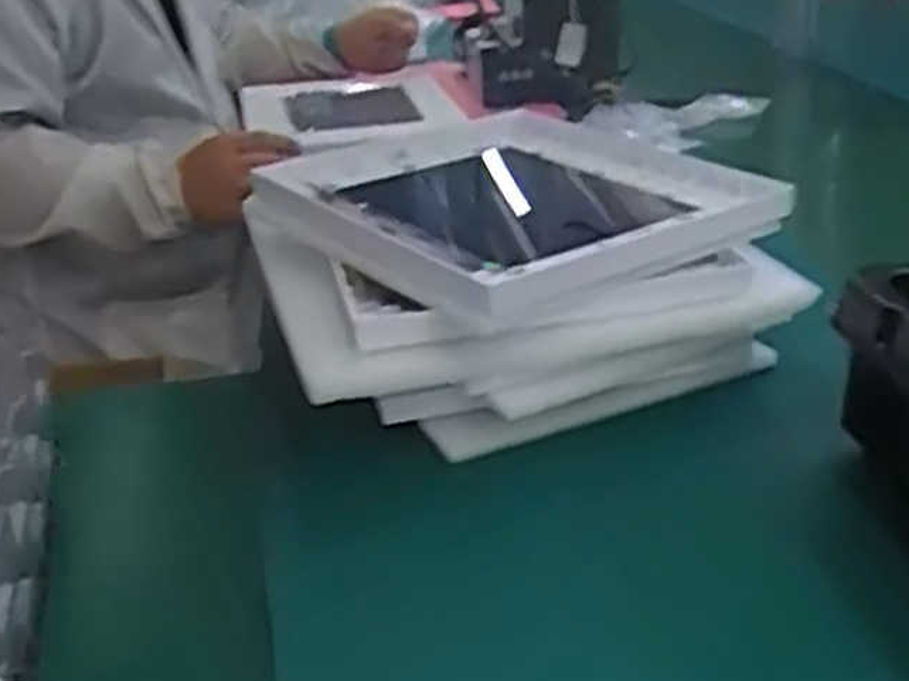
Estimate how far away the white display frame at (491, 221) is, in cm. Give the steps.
Edges: (253, 179), (793, 200)
Actual size ≈ 38.7 cm
Size in pixels = √((793 - 253)² + (200 - 179)²) = 540 px
Focal length ≈ 1120 px
Depth = focal length · actual size / size in pixels = 1120 · 38.7 / 540 = 80.3 cm
